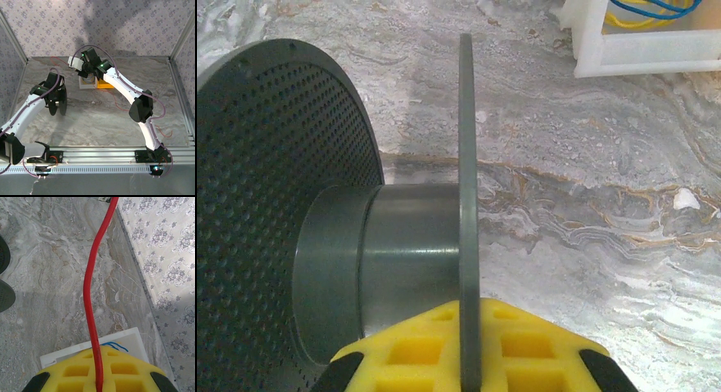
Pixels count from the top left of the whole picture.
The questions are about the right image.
est. distance the black spool at column 401, row 246 to pixel column 432, row 53: 20.0 cm
the black spool at column 401, row 246 or pixel column 578, row 234 farther away: pixel column 578, row 234
estimated 3D distance, pixel column 670, row 119 to pixel column 432, row 142: 19.7 cm
pixel column 315, row 234 distance to camera: 12.1 cm
pixel column 315, row 234–pixel column 578, row 234 distance: 20.0 cm
dist pixel column 225, row 369 to pixel column 705, row 175: 32.2 cm
measured depth of pixel column 432, row 53: 26.6 cm
